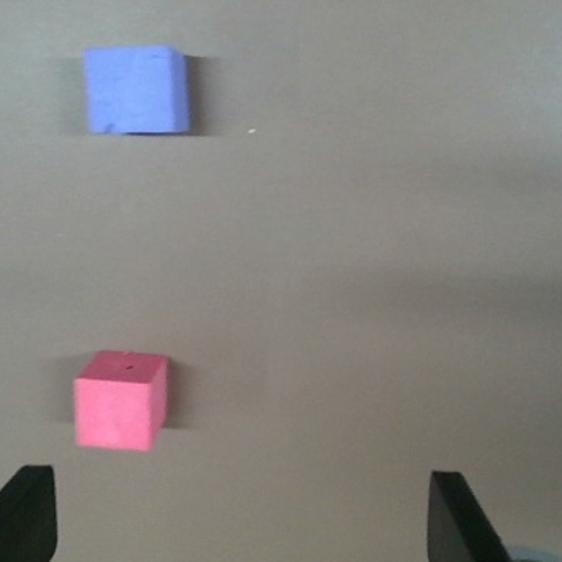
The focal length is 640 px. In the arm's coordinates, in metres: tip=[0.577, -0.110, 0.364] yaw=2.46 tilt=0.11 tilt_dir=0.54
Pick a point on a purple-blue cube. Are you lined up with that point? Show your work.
Purple-blue cube: pixel (134, 84)
Going straight down, the gripper lands at: (287, 255)
Gap right in the picture ≈ -0.103 m
Gap up in the picture ≈ 0.134 m
Picture right, in the arm's axes = (cos(yaw), sin(yaw)) = (cos(2.46), sin(2.46)) = (-0.777, 0.630)
Picture up, in the arm's axes = (-sin(yaw), cos(yaw)) = (-0.630, -0.777)
Move = gap right × picture right + gap up × picture up = -0.103 × (-0.777, 0.630) + 0.134 × (-0.630, -0.777) = (-0.004, -0.169) m
New position = tip + move = (0.577, -0.110) + (-0.004, -0.169) = (0.573, -0.279) m
Distance to move = √((-0.004)² + (-0.169)²) = 0.169 m
Lined up (within 0.02 m)? 0.169 ≥ 0.02, so no
